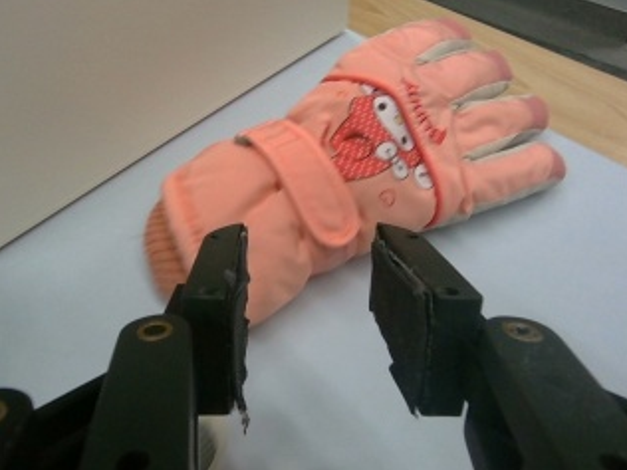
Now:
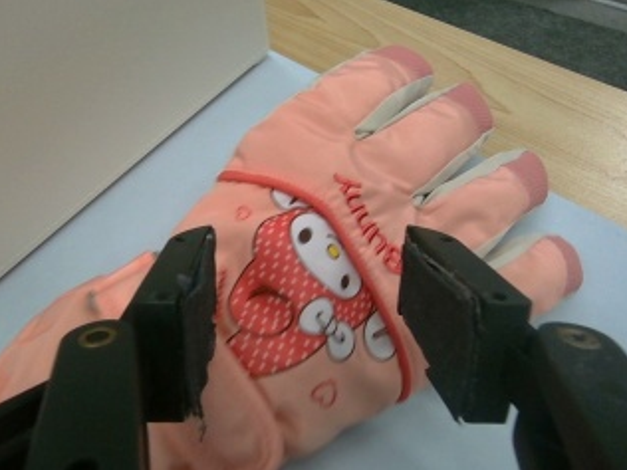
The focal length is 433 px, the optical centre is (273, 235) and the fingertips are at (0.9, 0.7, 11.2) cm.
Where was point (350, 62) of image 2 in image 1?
[413, 23]
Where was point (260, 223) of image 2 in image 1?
[354, 97]
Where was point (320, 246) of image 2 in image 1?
[391, 115]
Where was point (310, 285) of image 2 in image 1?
[383, 133]
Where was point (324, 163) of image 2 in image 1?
[395, 72]
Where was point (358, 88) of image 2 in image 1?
[418, 36]
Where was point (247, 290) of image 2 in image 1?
[341, 136]
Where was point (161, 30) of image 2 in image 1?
out of view
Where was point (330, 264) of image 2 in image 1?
[396, 127]
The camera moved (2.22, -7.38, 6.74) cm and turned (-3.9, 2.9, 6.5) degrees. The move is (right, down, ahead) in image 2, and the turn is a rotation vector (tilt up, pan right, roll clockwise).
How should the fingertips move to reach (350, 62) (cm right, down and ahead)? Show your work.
Match in image 1: (413, 23)
Lens distortion: small
Without the rotation = (413, 23) rotated by (3.9, -2.9, -6.5) degrees = (367, -25)
Parallax in y = -25 - 62 = -87 px
Pixels from centre = -25 - 235 = -260 px
Depth = (focal length * move down - pixels from centre * move ahead) / parallax = (433 * (-7.38) - (-260) * 6.74) / (-87) = (-3195.54 - (-1752.4)) / (-87) = -1443.14 / (-87) = 16.6 cm
Right of the camera = (x - centre x) * depth / focal length = (350 - 273) * 16.6 / 433 = 3.0 cm
Down from the camera = (y - centre y) * depth / focal length = (62 - 235) * 16.6 / 433 = -6.6 cm
From the fingertips = (right, down, depth) - fingertips = (3.0, -6.6, 16.6) - (0.9, 0.7, 11.2) = (2.1, -7.3, 5.4) cm
Would the fingertips close on that exact spot? no
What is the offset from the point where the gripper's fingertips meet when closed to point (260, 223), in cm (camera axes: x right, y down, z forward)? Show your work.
Match in image 1: (354, 97)
Lens distortion: small
Without the rotation = (354, 97) rotated by (3.9, -2.9, -6.5) degrees = (315, 58)
Parallax in y = 58 - 223 = -165 px
Pixels from centre = 58 - 235 = -177 px
Depth = (focal length * move down - pixels from centre * move ahead) / parallax = (433 * (-7.38) - (-177) * 6.74) / (-165) = (-3195.54 - (-1192.98)) / (-165) = -2002.56 / (-165) = 12.1 cm
Right of the camera = (x - centre x) * depth / focal length = (260 - 273) * 12.1 / 433 = -0.4 cm
Down from the camera = (y - centre y) * depth / focal length = (223 - 235) * 12.1 / 433 = -0.3 cm
From the fingertips = (right, down, depth) - fingertips = (-0.4, -0.3, 12.1) - (0.9, 0.7, 11.2) = (-1.3, -1.0, 0.9) cm
Would the fingertips close on that exact spot? maybe
